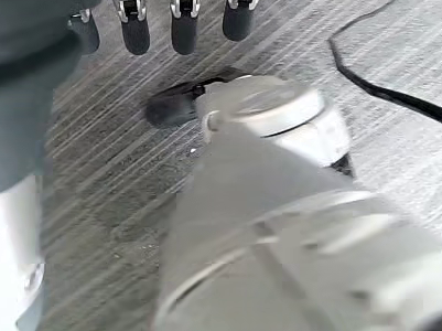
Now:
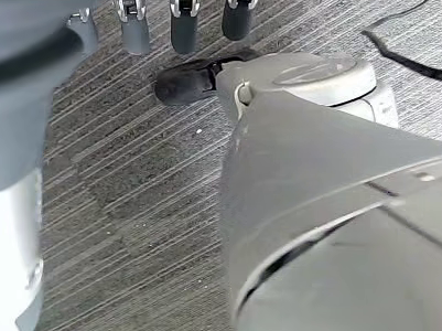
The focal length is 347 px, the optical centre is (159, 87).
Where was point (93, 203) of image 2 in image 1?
[99, 229]
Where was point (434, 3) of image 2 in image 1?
[404, 4]
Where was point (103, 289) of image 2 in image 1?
[117, 312]
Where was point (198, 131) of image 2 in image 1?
[192, 151]
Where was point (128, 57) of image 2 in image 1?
[118, 87]
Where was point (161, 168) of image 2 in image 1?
[161, 189]
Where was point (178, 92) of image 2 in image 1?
[167, 115]
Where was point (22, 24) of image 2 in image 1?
on the gripper
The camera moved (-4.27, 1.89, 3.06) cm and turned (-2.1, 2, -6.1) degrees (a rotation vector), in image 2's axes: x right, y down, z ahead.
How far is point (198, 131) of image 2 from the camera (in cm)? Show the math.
In image 1: (192, 151)
Lens distortion: small
Without the rotation = (192, 151) rotated by (2.1, -2, 6.1) degrees = (173, 140)
Shift in x = 173 - 198 = -25 px
Pixels from centre = 173 - 159 = 14 px
Depth = (focal length * move right - pixels from centre * move ahead) / shift = (347 * (-4.27) - 14 * 3.06) / (-25) = (-1481.69 - 42.84) / (-25) = -1524.53 / (-25) = 61.0 cm
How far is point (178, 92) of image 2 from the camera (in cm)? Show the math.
In image 1: (167, 115)
Lens distortion: small
Without the rotation = (167, 115) rotated by (2.1, -2, 6.1) degrees = (153, 102)
Shift in x = 153 - 178 = -25 px
Pixels from centre = 153 - 159 = -6 px
Depth = (focal length * move right - pixels from centre * move ahead) / shift = (347 * (-4.27) - (-6) * 3.06) / (-25) = (-1481.69 - (-18.36)) / (-25) = -1463.33 / (-25) = 58.5 cm
